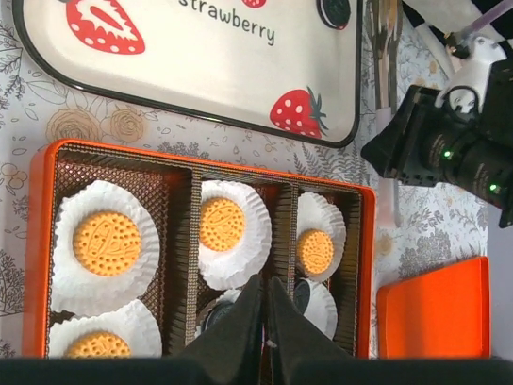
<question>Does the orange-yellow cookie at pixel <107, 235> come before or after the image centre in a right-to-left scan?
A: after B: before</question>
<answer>A</answer>
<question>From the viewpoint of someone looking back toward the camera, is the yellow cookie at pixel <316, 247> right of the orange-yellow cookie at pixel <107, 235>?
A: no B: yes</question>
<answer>A</answer>
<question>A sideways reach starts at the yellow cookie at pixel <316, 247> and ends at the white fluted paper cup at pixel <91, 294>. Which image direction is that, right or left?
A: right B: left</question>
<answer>B</answer>
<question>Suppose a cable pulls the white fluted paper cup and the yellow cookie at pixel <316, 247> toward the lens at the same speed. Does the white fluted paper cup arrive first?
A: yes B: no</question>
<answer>A</answer>
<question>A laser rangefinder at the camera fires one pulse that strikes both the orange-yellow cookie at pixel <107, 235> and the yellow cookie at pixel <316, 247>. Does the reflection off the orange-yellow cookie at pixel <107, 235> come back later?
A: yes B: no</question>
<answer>B</answer>
